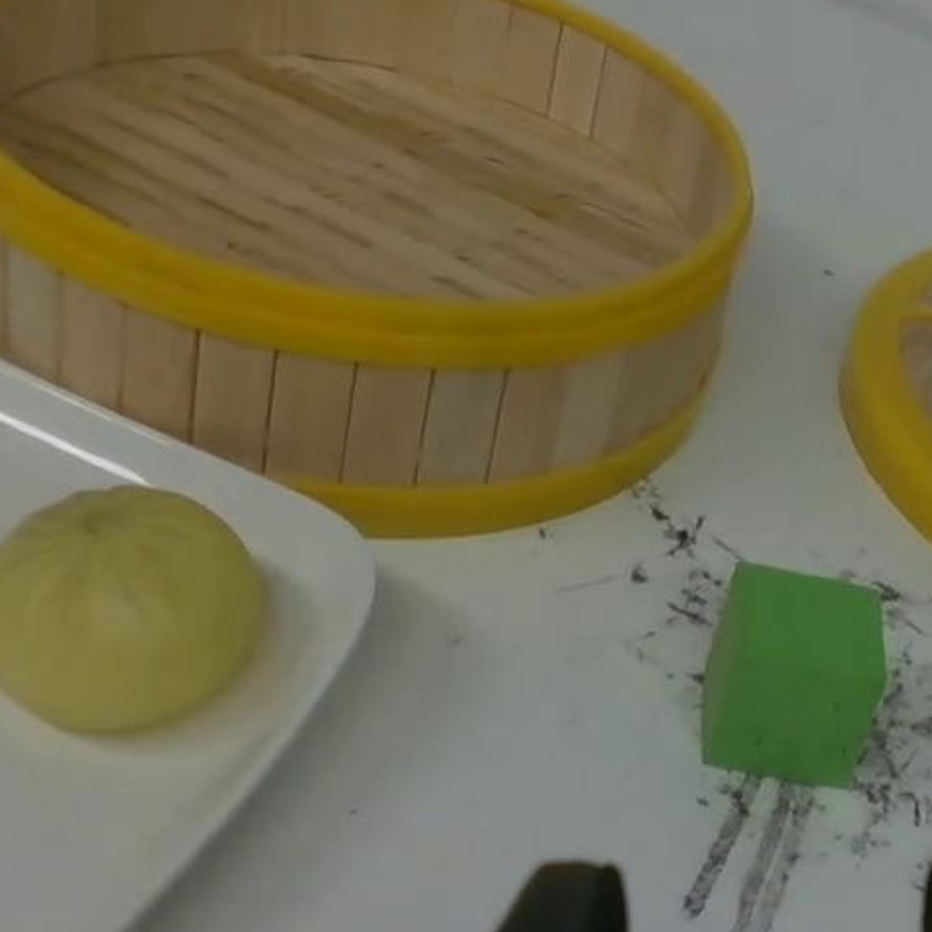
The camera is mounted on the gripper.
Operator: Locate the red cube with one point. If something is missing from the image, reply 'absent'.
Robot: absent
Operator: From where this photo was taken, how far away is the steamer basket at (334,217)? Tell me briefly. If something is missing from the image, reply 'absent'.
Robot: The steamer basket at (334,217) lies at roughly 0.507 m from the camera.
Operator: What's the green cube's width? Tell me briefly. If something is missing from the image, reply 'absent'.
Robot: The estimated width of the green cube is 0.041 m.
